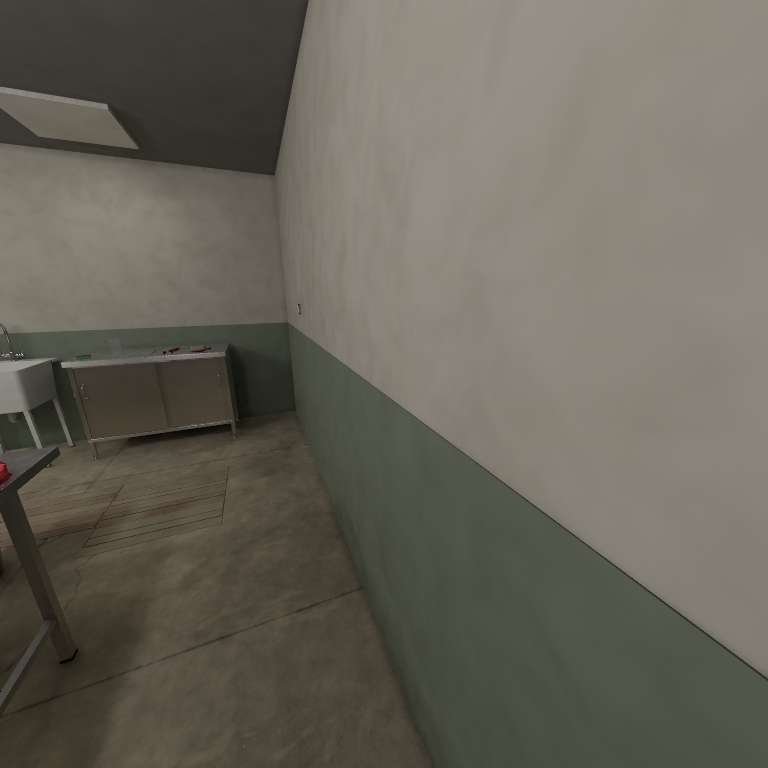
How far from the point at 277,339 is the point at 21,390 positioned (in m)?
2.098

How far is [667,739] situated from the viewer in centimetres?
33.6

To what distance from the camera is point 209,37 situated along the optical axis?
4.981 feet

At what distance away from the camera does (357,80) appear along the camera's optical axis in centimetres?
93.5

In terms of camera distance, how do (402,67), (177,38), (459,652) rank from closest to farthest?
(402,67) < (459,652) < (177,38)

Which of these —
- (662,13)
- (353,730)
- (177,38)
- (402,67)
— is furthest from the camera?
(177,38)

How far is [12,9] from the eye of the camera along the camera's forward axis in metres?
1.360

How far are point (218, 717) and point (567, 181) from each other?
1.761m

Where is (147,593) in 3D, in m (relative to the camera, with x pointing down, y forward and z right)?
(1.032, 1.558, -1.165)

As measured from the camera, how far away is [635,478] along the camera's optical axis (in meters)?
0.339

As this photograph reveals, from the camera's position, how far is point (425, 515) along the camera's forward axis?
82.6cm

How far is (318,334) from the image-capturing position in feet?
6.488

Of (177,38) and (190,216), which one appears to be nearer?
(177,38)

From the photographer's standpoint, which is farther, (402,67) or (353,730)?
(353,730)

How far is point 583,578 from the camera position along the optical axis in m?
0.409

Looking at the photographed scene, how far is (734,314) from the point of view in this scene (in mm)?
256

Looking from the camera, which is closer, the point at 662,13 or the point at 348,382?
the point at 662,13

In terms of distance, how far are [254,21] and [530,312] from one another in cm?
199.4

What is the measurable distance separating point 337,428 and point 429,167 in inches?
52.94

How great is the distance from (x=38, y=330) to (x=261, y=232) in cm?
222.5

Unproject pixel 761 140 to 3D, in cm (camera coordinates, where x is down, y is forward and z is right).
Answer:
(-17.9, 23.3, 27.8)

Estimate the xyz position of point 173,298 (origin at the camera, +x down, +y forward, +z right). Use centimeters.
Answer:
(-87.1, 322.2, -214.4)

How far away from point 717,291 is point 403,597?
1.135m
